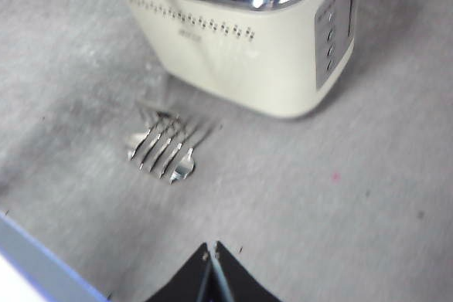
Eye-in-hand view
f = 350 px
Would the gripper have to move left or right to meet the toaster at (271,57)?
right
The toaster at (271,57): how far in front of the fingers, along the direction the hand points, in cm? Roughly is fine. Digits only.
25
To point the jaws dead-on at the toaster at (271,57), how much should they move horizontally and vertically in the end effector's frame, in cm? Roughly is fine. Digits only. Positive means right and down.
[6, -6]
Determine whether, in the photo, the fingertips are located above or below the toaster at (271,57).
below
